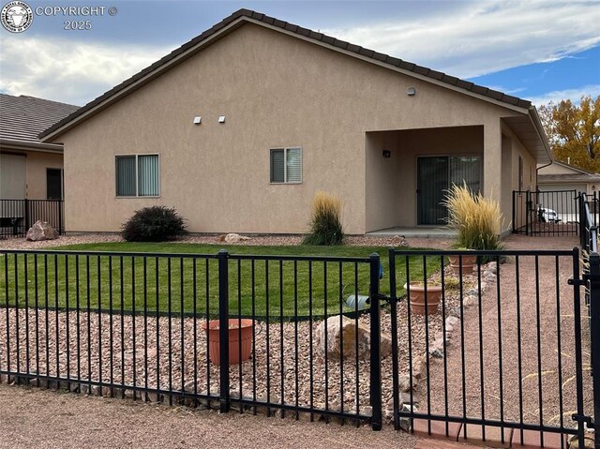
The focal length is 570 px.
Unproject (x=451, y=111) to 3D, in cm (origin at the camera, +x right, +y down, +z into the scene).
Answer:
(354, -265, 1334)

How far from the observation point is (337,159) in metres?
14.5

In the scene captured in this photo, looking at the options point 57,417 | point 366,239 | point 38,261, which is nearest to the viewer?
point 57,417

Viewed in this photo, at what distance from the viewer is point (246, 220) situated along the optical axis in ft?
51.2

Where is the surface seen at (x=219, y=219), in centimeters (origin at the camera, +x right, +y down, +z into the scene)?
(-224, -13, 1592)

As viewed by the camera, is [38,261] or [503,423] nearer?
[503,423]

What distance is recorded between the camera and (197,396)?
4199mm

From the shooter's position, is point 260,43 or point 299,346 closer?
point 299,346

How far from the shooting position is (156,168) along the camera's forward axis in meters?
16.6

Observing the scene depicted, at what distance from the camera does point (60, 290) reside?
852cm

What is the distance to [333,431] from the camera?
374cm

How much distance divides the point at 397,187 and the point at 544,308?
10.5 metres

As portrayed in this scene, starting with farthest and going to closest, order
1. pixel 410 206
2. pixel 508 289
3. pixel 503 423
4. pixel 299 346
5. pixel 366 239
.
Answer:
pixel 410 206 → pixel 366 239 → pixel 508 289 → pixel 299 346 → pixel 503 423

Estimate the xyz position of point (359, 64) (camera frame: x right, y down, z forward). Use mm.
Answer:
(1486, -4000, 14234)

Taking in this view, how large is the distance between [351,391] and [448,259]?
602cm

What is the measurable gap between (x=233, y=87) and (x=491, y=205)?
8.21 m

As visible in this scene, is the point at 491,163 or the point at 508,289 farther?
the point at 491,163

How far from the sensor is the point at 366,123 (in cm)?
1416

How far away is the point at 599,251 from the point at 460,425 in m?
2.40

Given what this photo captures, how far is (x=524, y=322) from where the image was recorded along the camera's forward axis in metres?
5.91

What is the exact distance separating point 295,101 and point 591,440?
12.4 meters

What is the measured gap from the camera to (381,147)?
15328 millimetres

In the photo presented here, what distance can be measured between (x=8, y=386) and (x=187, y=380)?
1.60 metres
